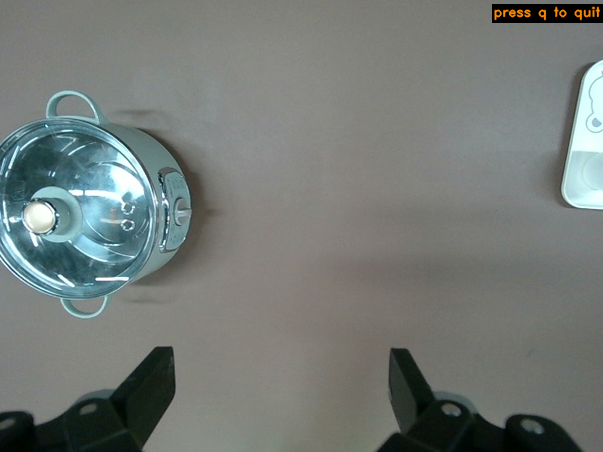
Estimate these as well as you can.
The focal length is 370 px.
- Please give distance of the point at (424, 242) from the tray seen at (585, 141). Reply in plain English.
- A string stretched from the point at (424, 242) to the tray seen at (585, 141) would measure 285 millimeters.
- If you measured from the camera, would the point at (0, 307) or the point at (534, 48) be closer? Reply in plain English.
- Between the point at (0, 307) and the point at (534, 48), the one that comes first in depth is the point at (534, 48).
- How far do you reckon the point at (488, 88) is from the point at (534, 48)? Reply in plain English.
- Going straight from the point at (488, 88) to the point at (534, 48) covers 85 millimeters.
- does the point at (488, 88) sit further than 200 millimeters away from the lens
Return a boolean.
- True
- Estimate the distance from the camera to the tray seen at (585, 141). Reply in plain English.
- From the viewpoint of this photo, the tray seen at (585, 141) is 556 millimeters away.
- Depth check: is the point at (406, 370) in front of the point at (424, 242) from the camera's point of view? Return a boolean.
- True
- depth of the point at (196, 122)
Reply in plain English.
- From the look of it, the point at (196, 122) is 587 millimeters from the camera.
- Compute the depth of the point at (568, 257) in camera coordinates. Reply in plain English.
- The point at (568, 257) sits 592 millimeters from the camera.
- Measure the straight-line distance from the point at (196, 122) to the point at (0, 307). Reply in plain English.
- Measured point to point, the point at (196, 122) and the point at (0, 307) are 496 millimeters apart.
